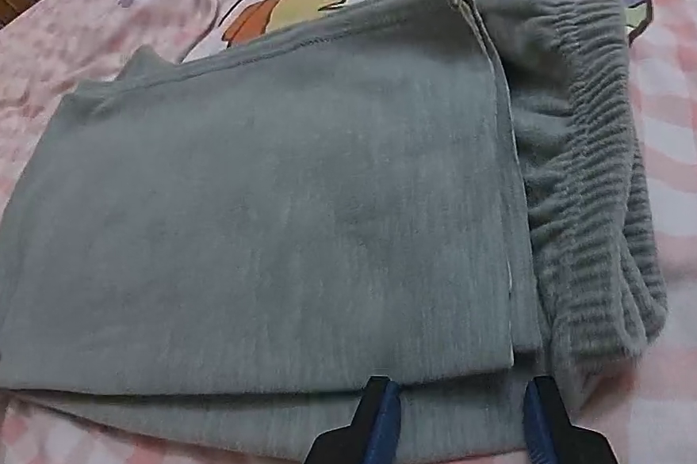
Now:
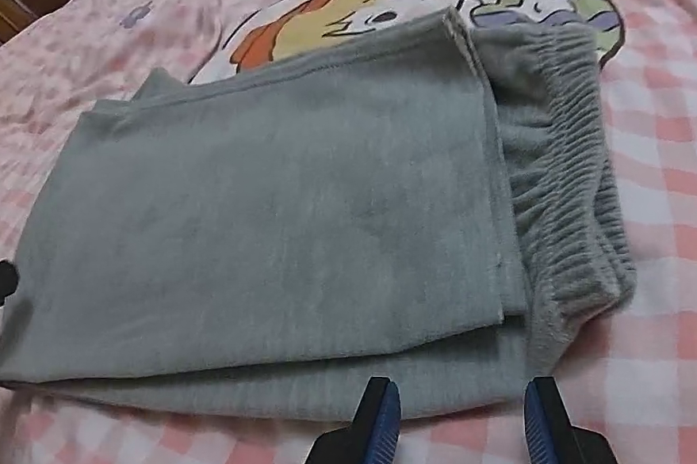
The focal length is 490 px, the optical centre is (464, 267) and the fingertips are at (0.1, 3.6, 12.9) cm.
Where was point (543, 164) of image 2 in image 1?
[561, 166]
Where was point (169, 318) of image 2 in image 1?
[135, 331]
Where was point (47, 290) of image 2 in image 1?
[21, 289]
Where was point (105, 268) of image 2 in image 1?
[75, 269]
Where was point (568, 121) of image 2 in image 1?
[591, 111]
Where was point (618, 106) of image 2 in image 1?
[648, 89]
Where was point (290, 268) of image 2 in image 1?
[264, 283]
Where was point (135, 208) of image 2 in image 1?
[106, 203]
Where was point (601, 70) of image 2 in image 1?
[629, 48]
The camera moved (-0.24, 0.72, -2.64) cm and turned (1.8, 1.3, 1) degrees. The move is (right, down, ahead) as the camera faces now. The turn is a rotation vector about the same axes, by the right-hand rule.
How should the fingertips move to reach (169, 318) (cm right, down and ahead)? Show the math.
Match in image 1: (135, 331)
Lens distortion: too large to triangulate
Depth ≈ 16.3 cm
Right of the camera ≈ -11.3 cm
Down from the camera ≈ 2.0 cm
From the fingertips = (right, down, depth) − fingertips = (-11.3, 2.0, 16.3) − (0.1, 3.6, 12.9) = (-11.4, -1.6, 3.4) cm
Between the fingers? no
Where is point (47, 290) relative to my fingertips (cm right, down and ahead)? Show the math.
Match in image 1: (21, 289)
Lens distortion: too large to triangulate
Depth ≈ 18.5 cm
Right of the camera ≈ -21.6 cm
Down from the camera ≈ 1.2 cm
From the fingertips = (right, down, depth) − fingertips = (-21.6, 1.2, 18.5) − (0.1, 3.6, 12.9) = (-21.7, -2.4, 5.6) cm
Between the fingers? no
